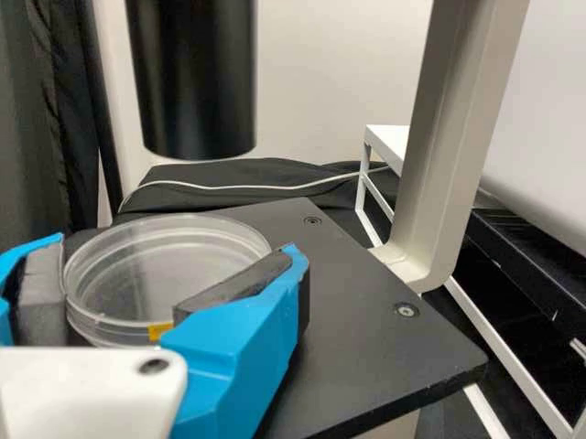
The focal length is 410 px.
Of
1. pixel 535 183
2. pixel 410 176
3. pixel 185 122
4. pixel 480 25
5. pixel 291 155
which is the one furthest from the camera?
pixel 291 155

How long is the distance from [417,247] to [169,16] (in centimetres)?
18.1

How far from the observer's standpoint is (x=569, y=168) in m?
0.283

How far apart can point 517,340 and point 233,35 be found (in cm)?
31.7

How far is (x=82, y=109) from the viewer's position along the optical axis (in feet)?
2.507

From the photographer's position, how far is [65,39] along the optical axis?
2.331 ft

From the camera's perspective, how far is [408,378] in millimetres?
160

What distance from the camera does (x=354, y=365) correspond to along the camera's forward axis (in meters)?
0.165

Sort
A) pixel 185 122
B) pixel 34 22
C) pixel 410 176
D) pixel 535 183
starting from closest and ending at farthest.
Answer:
pixel 185 122, pixel 410 176, pixel 535 183, pixel 34 22

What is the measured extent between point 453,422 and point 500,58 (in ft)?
0.947

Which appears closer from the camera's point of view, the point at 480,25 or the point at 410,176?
the point at 480,25

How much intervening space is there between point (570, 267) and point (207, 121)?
267 millimetres

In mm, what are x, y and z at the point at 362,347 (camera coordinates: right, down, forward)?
(30, 55, 174)

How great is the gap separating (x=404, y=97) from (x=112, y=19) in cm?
56.5

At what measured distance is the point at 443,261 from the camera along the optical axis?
0.239m

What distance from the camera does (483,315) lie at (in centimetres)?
35.7

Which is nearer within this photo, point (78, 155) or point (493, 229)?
point (493, 229)

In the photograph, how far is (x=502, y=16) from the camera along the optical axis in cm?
17.6

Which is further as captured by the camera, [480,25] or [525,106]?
[525,106]

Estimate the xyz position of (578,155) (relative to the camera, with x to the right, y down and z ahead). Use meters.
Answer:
(0.194, -0.041, 0.278)

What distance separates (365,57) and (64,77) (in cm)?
55.3

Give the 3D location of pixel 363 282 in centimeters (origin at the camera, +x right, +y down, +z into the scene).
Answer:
(3.8, 3.4, 21.3)

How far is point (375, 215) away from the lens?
0.633 m
